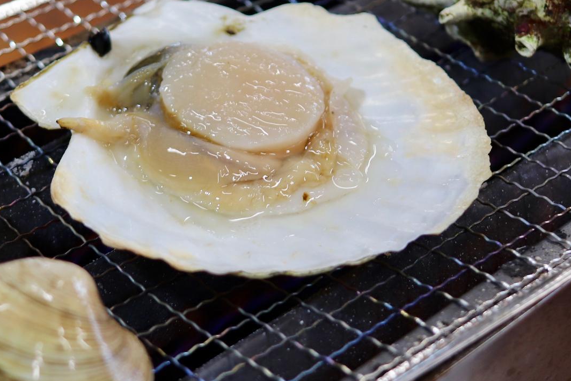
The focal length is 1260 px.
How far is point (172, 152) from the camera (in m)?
0.341
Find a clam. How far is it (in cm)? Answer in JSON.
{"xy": [23, 362], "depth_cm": 27.1}
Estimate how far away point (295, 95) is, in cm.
34.8
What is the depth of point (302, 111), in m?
0.345
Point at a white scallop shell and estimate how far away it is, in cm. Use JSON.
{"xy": [308, 236], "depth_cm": 32.1}
